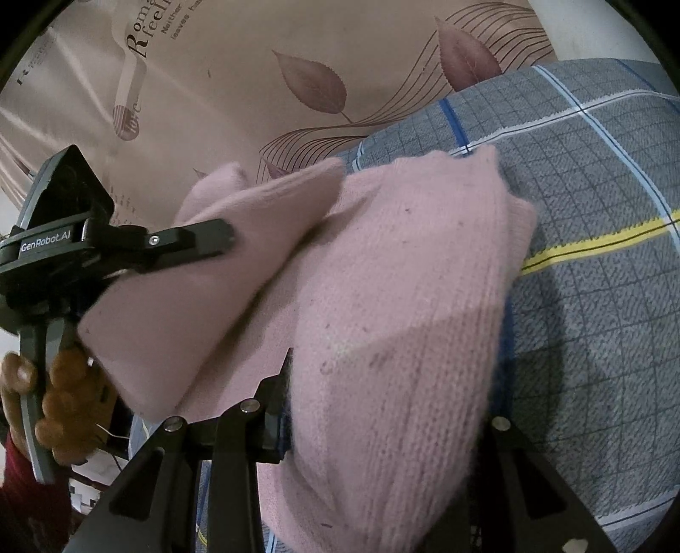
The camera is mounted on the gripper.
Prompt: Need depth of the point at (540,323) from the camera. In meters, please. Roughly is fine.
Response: 0.08 m

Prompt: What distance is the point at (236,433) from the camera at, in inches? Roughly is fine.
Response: 3 in

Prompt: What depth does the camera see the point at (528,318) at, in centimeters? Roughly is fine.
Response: 8 cm

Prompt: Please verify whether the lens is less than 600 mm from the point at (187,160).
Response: Yes

